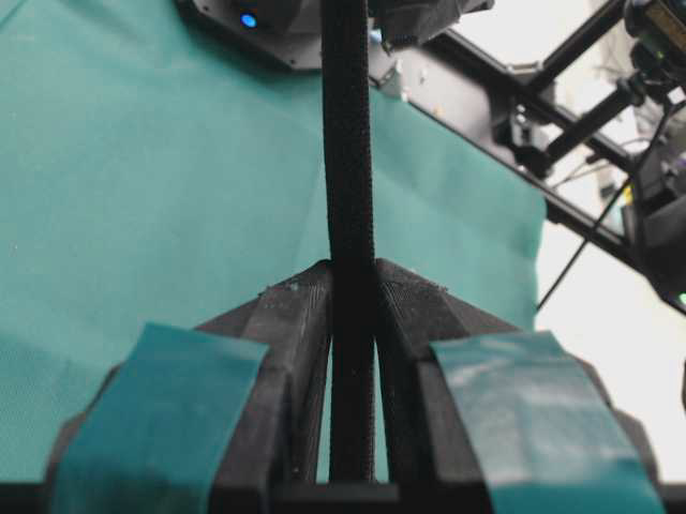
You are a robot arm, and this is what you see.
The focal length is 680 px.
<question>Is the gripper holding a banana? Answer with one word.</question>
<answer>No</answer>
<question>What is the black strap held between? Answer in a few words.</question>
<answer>The two gripper fingers</answer>
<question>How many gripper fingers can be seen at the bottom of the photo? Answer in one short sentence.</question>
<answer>There are two gripper fingers.</answer>
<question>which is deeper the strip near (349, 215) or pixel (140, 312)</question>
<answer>pixel (140, 312)</answer>
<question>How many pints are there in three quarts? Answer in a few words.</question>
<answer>Six pints</answer>
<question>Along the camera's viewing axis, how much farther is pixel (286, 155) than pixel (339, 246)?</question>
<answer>about 41.1 cm</answer>
